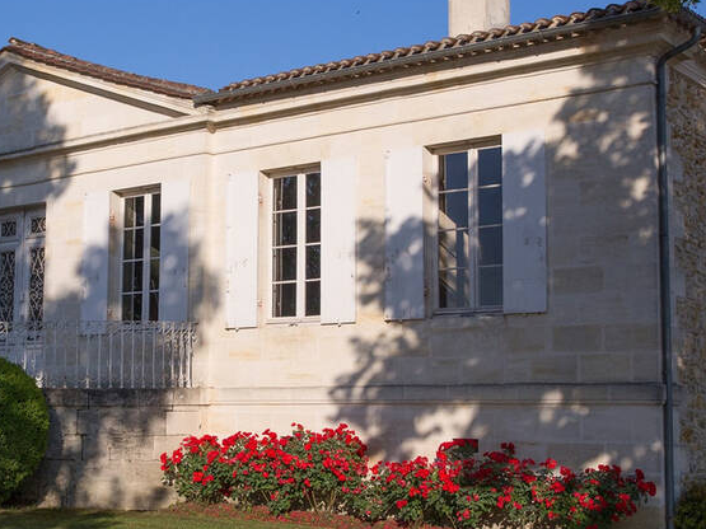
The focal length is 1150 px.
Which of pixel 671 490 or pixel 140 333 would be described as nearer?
pixel 671 490

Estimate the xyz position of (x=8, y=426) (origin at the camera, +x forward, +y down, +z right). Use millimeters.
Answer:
(11710, 1713, -3622)

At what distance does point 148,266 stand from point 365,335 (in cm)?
338

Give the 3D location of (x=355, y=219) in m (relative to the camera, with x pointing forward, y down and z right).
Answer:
(12.80, -0.50, 0.02)

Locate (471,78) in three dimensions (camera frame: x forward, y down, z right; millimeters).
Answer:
(12202, -1936, 1206)

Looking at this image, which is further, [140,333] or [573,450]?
[140,333]

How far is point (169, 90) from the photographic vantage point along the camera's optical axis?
45.9ft

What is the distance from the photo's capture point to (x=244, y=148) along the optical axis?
1373 cm

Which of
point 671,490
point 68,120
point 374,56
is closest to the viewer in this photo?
point 671,490

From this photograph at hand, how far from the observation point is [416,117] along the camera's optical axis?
41.2 feet

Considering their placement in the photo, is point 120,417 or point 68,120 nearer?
point 120,417

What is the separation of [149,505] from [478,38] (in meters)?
6.24

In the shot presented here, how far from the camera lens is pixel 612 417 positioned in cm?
1101

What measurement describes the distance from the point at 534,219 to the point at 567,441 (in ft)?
7.16

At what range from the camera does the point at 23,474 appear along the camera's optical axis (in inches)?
469

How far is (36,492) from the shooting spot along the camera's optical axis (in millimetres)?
12629

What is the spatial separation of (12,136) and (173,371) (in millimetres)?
4542

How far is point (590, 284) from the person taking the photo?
11317 millimetres

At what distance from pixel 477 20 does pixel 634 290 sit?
414cm

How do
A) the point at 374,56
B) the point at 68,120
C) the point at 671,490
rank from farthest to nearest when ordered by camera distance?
the point at 68,120 → the point at 374,56 → the point at 671,490

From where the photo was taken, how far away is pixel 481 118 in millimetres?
12171

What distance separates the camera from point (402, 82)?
12558mm

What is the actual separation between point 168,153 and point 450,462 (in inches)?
213
